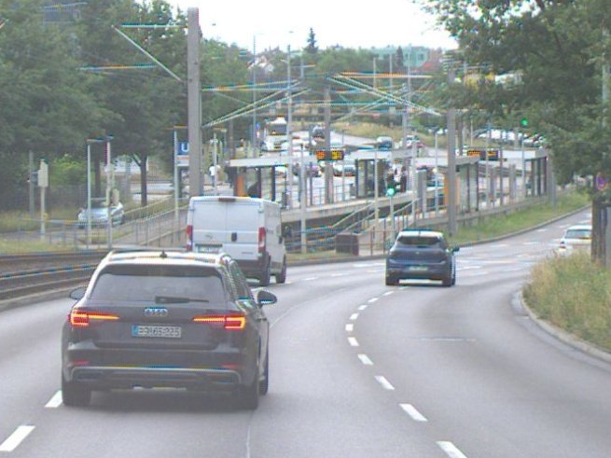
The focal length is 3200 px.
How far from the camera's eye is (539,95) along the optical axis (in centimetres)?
7642

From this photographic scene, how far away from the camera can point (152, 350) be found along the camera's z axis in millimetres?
27396

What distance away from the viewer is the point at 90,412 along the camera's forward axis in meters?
27.6

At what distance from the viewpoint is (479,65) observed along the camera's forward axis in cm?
7744

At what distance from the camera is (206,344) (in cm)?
2740

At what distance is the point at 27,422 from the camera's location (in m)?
26.0

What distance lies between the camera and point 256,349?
90.2 feet

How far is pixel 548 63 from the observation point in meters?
75.3
